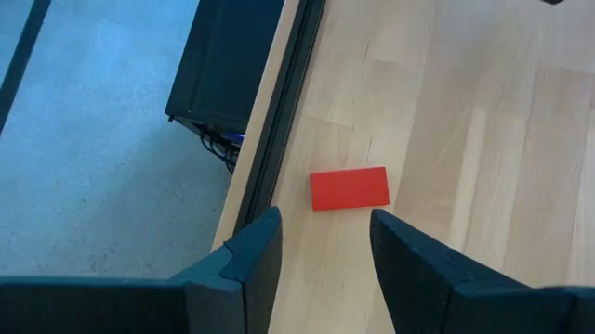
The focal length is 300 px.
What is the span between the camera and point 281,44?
10.23 inches

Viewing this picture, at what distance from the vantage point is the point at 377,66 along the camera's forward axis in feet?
0.870

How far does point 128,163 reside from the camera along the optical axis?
1.118m

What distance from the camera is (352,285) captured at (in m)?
0.239

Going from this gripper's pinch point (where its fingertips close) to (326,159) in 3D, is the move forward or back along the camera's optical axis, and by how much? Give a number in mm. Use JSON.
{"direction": "forward", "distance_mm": 145}

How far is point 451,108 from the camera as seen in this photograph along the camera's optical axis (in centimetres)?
25.7

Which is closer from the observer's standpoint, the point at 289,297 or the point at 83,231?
the point at 289,297

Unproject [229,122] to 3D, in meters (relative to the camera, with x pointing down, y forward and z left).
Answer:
(-0.102, 0.625, 0.148)

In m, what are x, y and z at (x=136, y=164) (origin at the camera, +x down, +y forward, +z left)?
(-0.023, 1.116, 0.612)

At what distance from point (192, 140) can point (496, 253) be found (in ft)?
3.474

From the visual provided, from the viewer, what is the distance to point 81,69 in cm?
119.0

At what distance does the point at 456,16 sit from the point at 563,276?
0.768ft

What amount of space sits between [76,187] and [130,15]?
0.722 metres

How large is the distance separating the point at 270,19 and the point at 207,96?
0.218 metres

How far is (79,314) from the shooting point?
0.117 ft

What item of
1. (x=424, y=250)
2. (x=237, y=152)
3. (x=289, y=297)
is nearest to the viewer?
(x=424, y=250)

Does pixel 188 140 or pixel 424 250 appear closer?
pixel 424 250

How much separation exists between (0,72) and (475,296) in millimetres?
1744

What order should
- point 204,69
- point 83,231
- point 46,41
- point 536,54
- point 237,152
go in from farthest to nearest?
point 46,41 > point 83,231 > point 237,152 > point 204,69 > point 536,54

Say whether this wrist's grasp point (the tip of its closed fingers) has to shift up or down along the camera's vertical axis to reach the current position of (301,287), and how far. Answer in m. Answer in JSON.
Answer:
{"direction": "down", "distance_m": 0.074}

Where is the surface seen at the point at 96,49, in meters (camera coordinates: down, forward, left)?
(-0.490, 1.201, 0.823)

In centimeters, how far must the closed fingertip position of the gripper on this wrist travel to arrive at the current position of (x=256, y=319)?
4.8

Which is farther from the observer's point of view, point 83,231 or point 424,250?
point 83,231

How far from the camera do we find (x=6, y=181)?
113.3 centimetres

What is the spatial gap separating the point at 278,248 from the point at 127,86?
4.313ft

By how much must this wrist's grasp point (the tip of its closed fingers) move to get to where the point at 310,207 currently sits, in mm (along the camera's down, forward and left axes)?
(11, 140, 1)

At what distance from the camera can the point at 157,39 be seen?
119.3cm
